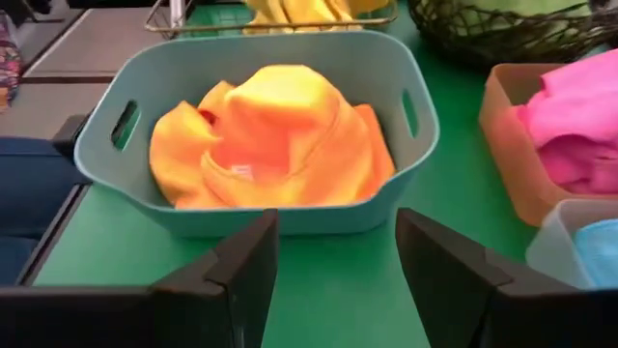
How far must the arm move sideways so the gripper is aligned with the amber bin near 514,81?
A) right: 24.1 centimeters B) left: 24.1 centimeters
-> A) right: 24.1 centimeters
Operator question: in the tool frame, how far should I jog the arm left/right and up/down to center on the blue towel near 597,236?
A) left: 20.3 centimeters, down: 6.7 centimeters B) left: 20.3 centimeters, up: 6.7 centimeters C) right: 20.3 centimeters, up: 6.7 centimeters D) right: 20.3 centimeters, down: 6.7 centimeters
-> D) right: 20.3 centimeters, down: 6.7 centimeters
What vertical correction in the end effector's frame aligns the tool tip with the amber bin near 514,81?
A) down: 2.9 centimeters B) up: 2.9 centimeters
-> B) up: 2.9 centimeters
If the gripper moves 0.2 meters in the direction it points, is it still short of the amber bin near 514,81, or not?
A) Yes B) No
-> A) Yes
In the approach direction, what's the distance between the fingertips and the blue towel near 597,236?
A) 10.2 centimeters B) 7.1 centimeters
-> A) 10.2 centimeters
